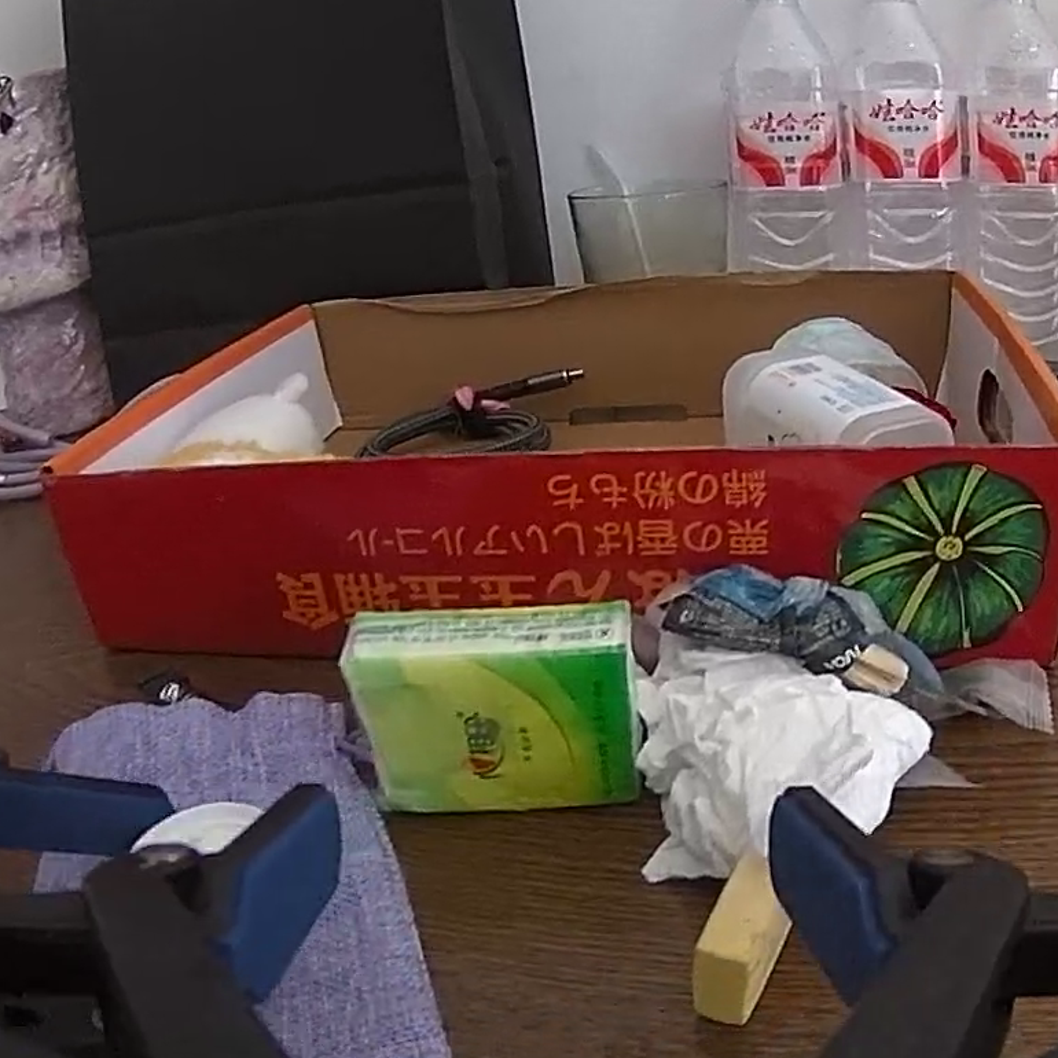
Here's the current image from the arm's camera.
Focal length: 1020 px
Turn this picture through a full turn: is the yellow eraser then on the left or right of it?
1: left
2: right
Answer: 2: right
If detections are sorted by top-left-origin y in ascending order, which comes first, the green pack or the yellow eraser?
1: the green pack
2: the yellow eraser
Answer: 1: the green pack
If a report wrongly lists one of the black paper bag at 294,83 or the green pack as the smaller, which one does it list?
1: the green pack
2: the black paper bag
Answer: 2: the black paper bag
If this photo were mirrored horizontally, would the pouch appear to the right or left of the yellow eraser?
1: right
2: left
Answer: 1: right
Suppose a gap were cut just big enough for the black paper bag at 294,83 to drop through. Could the green pack be dropped through it?
1: no
2: yes
Answer: 2: yes
